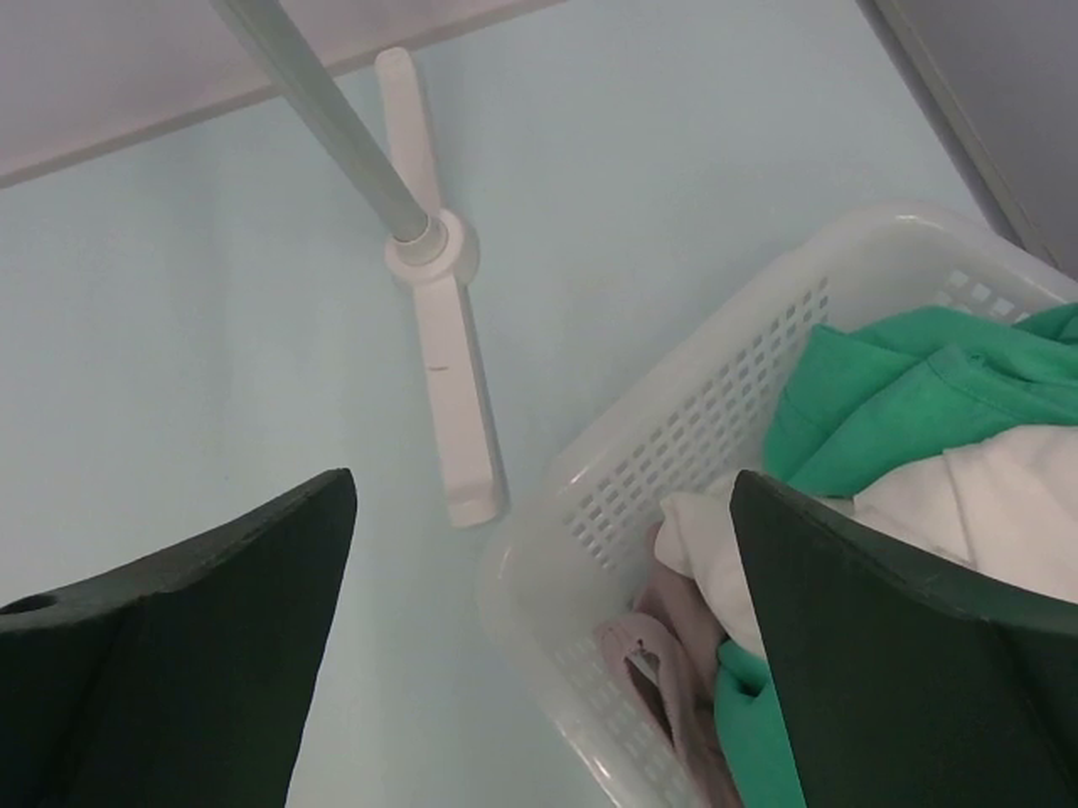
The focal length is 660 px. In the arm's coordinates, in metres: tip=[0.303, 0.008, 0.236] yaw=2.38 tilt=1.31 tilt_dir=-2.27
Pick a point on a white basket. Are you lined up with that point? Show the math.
White basket: at (563, 564)
Where the gripper would land if lowered vertically: (629, 599)
Offset right in the picture ≈ -0.022 m
Offset up in the picture ≈ 0.008 m
Picture right, in the arm's axes = (cos(yaw), sin(yaw)) = (cos(2.38), sin(2.38)) = (-0.724, 0.690)
Picture up, in the arm's axes = (-sin(yaw), cos(yaw)) = (-0.690, -0.724)
Move = offset right × picture right + offset up × picture up = -0.022 × (-0.724, 0.690) + 0.008 × (-0.690, -0.724) = (0.010, -0.021) m
New position = tip + move = (0.303, 0.008) + (0.010, -0.021) = (0.313, -0.013) m
Distance to move = √(0.010² + (-0.021)²) = 0.023 m
Lined up (within 0.02 m)? 0.023 ≥ 0.02, so no
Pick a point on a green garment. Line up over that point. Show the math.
Green garment: at (922, 382)
Where the gripper would land if lowered vertically: (629, 599)
Offset right in the picture ≈ 0.120 m
Offset up in the picture ≈ 0.059 m
Picture right, in the arm's axes = (cos(yaw), sin(yaw)) = (cos(2.38), sin(2.38)) = (-0.724, 0.690)
Picture up, in the arm's axes = (-sin(yaw), cos(yaw)) = (-0.690, -0.724)
Move = offset right × picture right + offset up × picture up = 0.120 × (-0.724, 0.690) + 0.059 × (-0.690, -0.724) = (-0.128, 0.040) m
New position = tip + move = (0.303, 0.008) + (-0.128, 0.040) = (0.175, 0.048) m
Distance to move = √((-0.128)² + 0.040²) = 0.134 m
Already lined up (within 0.02 m)? 0.134 ≥ 0.02, so no
